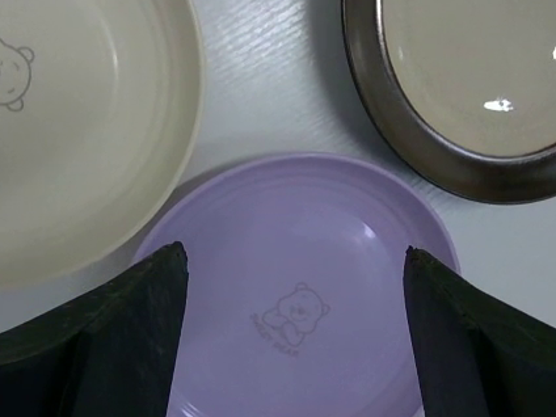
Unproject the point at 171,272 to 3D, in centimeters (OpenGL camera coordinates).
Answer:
(-2.7, -1.6, -13.3)

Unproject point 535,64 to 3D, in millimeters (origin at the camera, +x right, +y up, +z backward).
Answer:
(158, 88, -300)

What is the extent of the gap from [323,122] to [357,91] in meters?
0.030

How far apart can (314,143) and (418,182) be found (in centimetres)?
7.1

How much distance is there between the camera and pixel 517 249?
33.0cm

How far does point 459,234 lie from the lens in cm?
31.6

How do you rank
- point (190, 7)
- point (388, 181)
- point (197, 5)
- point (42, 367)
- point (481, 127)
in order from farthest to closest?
point (481, 127), point (388, 181), point (197, 5), point (190, 7), point (42, 367)

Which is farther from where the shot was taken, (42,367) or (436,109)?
(436,109)

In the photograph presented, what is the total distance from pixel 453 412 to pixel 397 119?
19.6cm

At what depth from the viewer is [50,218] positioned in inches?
10.26

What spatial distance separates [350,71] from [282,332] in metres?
0.153

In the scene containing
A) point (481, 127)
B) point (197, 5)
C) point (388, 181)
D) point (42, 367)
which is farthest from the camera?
point (481, 127)

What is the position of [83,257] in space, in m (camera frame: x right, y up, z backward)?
(-0.093, -0.023, -0.254)

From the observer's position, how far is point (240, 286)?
0.948ft

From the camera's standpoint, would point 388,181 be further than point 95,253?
Yes

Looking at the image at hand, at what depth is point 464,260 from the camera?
1.056 ft

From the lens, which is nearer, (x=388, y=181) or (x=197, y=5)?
(x=197, y=5)

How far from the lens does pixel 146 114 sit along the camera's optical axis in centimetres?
25.9

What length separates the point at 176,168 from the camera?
0.820 ft

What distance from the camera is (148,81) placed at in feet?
0.839

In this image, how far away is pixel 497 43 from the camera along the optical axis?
291 mm

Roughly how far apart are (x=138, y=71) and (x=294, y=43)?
0.080 meters

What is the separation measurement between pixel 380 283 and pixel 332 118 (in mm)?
104
